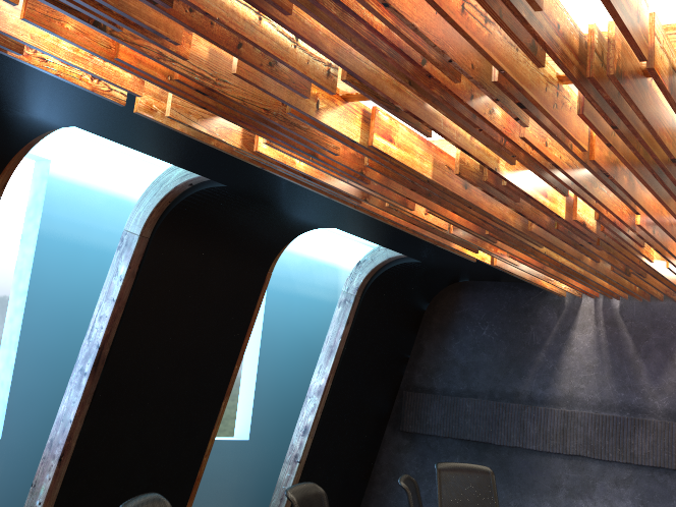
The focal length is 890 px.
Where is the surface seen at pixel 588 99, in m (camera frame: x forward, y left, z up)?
(3.40, -0.96, 0.59)

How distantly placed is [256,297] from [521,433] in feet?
12.1

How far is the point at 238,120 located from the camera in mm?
4138

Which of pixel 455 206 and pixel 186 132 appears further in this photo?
pixel 455 206

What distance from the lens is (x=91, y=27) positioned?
3.13 metres

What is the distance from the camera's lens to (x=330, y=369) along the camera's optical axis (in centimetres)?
936

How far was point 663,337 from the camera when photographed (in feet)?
30.8

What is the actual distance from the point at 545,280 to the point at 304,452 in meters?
3.00

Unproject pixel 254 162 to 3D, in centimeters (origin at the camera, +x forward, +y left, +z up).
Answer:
(504, 48, 52)

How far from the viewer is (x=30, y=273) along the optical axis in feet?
23.5

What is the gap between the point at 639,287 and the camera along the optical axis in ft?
27.7

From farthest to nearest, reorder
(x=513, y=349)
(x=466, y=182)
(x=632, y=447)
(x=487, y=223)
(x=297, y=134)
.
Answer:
1. (x=513, y=349)
2. (x=632, y=447)
3. (x=487, y=223)
4. (x=466, y=182)
5. (x=297, y=134)

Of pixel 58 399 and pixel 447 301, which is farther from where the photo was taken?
pixel 447 301

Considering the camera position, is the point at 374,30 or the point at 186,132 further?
the point at 186,132

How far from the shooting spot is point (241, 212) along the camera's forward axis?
704 centimetres

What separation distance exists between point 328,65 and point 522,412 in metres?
7.13

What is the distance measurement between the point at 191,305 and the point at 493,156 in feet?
11.1

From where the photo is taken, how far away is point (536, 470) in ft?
32.2

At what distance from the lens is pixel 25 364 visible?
716 cm

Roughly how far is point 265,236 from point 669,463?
15.5ft

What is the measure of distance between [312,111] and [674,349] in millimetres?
6567

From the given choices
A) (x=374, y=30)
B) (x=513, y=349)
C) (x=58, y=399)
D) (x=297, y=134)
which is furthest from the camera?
(x=513, y=349)

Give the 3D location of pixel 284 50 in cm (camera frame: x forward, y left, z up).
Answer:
(330, 20, 76)
